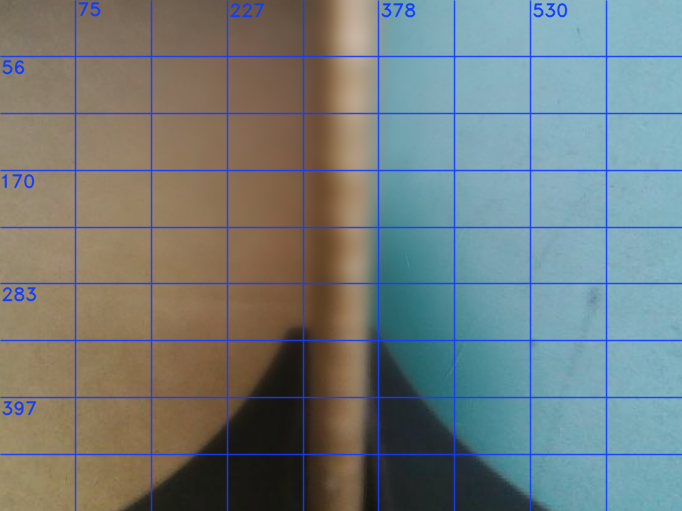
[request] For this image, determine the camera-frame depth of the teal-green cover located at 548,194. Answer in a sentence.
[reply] It's about 32.3cm away.
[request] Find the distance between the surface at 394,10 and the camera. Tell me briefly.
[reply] Depth: 34.8cm.
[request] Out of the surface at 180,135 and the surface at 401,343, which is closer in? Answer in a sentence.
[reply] The surface at 180,135 is in front.
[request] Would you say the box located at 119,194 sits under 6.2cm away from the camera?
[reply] no
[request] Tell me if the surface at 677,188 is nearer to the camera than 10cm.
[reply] no
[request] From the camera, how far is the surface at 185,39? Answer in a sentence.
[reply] I'd say 13.8cm.
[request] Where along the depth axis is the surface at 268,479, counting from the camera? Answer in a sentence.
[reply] Its depth is about 7.1cm.
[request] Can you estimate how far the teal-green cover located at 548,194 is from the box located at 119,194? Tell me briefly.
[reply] ~24.1cm
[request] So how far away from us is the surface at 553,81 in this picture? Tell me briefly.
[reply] About 32.7cm.
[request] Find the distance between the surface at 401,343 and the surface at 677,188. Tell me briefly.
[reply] 16.1cm or so.
